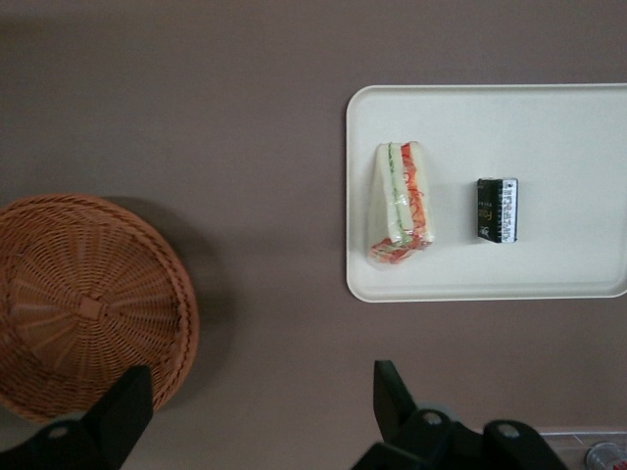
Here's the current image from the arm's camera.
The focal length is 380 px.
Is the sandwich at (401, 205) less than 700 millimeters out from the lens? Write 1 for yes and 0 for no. 1
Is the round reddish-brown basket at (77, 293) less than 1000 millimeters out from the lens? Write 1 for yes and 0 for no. 1
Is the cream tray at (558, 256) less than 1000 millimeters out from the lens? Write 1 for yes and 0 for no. 1
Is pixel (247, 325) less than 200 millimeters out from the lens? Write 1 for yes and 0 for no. 0
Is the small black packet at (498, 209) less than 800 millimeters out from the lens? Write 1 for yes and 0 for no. 1
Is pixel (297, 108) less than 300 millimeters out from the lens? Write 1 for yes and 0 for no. 0
